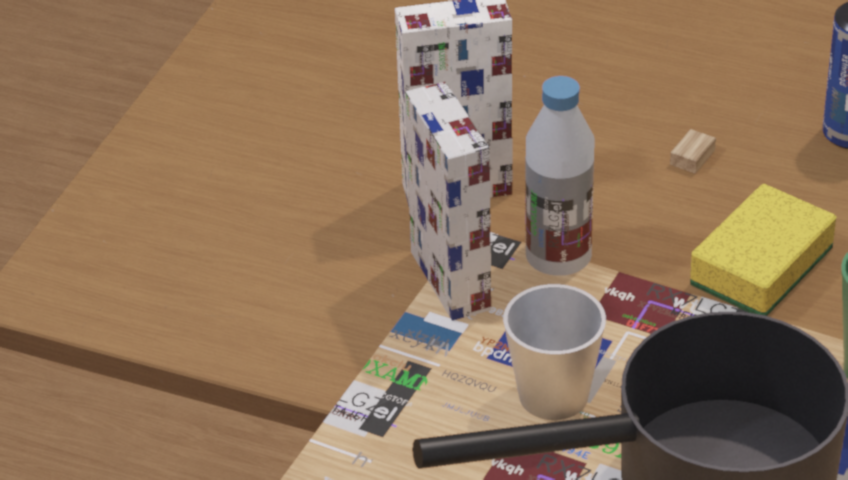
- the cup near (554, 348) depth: 191 centimeters
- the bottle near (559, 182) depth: 195 centimeters
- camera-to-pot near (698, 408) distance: 189 centimeters
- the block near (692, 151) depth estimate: 211 centimeters
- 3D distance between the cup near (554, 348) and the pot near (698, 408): 12 centimeters
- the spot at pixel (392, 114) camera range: 219 centimeters
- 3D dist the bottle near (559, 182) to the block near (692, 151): 21 centimeters
